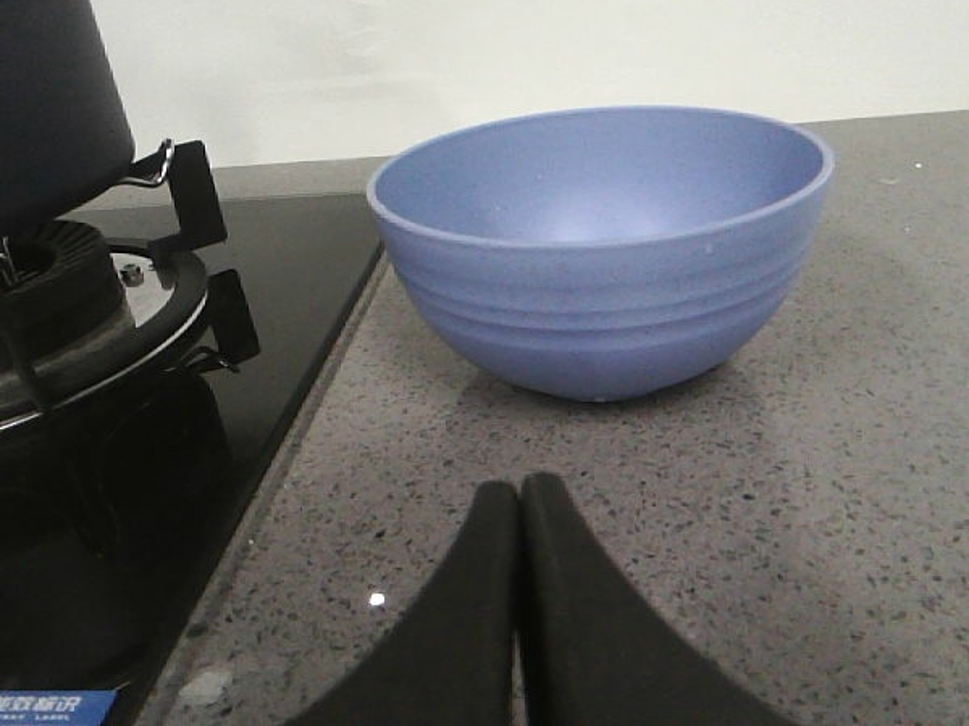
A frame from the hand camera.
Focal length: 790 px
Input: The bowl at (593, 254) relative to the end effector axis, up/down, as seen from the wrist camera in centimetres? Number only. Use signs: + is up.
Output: 1.8
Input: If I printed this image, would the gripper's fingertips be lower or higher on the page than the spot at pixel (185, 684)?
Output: higher
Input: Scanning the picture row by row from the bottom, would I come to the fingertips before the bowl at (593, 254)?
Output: yes
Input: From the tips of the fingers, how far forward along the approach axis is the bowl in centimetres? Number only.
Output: 9.2
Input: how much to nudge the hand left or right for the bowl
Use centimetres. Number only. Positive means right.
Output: 1.8
